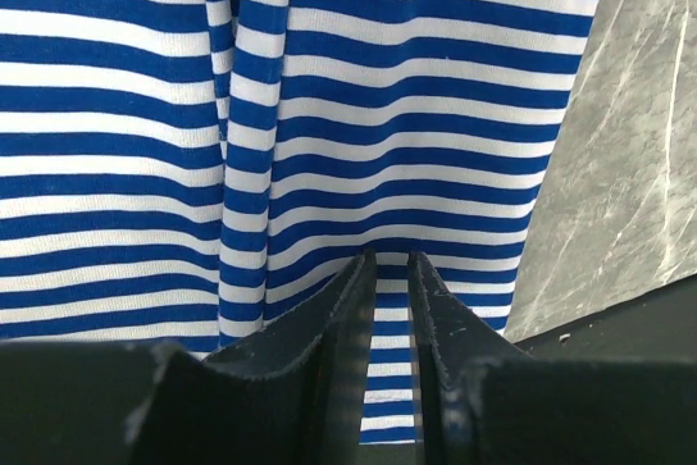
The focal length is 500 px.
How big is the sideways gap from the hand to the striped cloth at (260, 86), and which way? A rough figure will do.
27 mm to the left

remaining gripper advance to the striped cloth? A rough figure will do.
10 mm

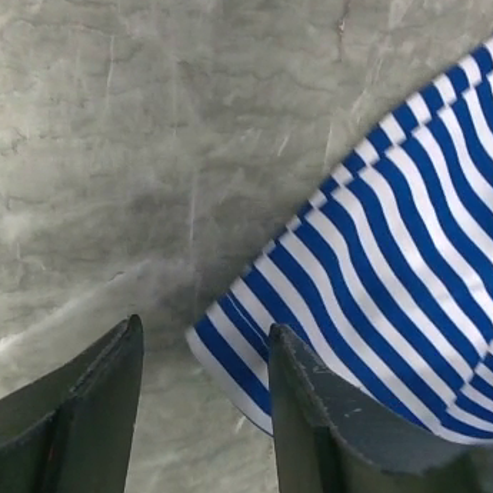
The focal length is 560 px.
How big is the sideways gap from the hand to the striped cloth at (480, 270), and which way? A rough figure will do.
80 mm to the right

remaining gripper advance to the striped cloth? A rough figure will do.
23 mm

